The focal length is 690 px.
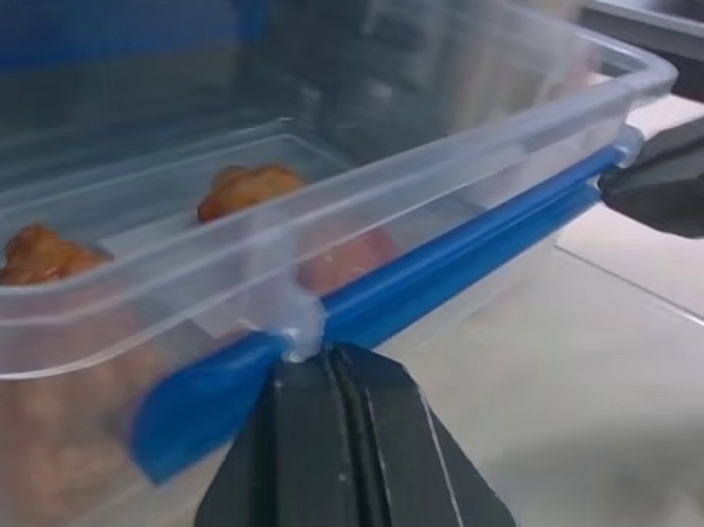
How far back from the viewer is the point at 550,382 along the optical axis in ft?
0.763

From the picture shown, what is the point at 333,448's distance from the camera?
0.067 metres

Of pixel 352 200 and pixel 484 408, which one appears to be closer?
pixel 352 200

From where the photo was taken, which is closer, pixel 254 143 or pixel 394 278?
pixel 394 278

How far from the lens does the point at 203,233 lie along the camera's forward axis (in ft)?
0.303

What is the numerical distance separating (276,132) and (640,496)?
0.206 m

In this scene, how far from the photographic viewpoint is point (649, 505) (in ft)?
0.647

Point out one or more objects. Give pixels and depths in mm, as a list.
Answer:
- blue clip strip [420, 278]: 130 mm

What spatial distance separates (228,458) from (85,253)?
0.394 ft

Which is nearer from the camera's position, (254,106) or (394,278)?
(394,278)

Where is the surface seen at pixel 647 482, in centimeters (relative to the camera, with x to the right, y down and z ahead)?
(8.6, 6.5, 20.4)

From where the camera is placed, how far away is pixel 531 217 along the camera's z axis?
0.169 m

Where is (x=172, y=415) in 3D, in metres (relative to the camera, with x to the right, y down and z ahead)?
(-0.025, 0.021, 0.092)

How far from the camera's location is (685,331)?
284 mm

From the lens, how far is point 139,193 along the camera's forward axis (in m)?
0.250

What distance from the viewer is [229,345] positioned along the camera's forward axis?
3.81 inches

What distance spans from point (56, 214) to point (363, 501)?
0.199m
